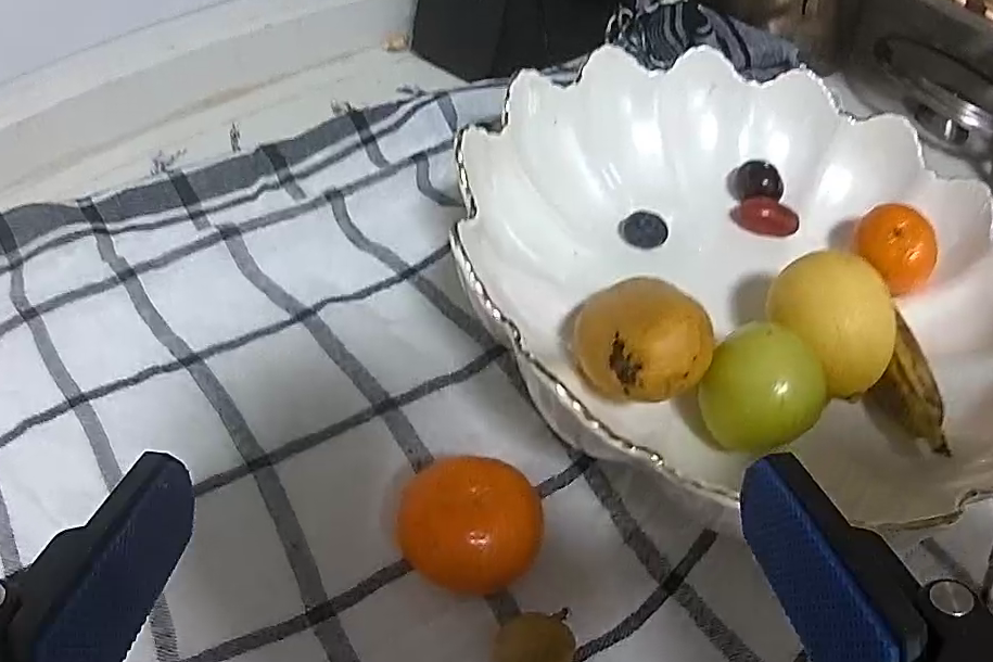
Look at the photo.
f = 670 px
Tell me the distance from the camera to the yellow-brown fruit near (639, 335).
[A] 13cm [B] 4cm [C] 23cm [D] 8cm
[C] 23cm
How wide is the yellow-brown fruit near (639, 335) where the fingers would close on it?
[A] 13cm [B] 8cm [C] 5cm
[C] 5cm
Compute the depth of the orange near (471, 512) in camera coordinates.
[A] 9cm [B] 19cm [C] 40cm [D] 4cm
[B] 19cm
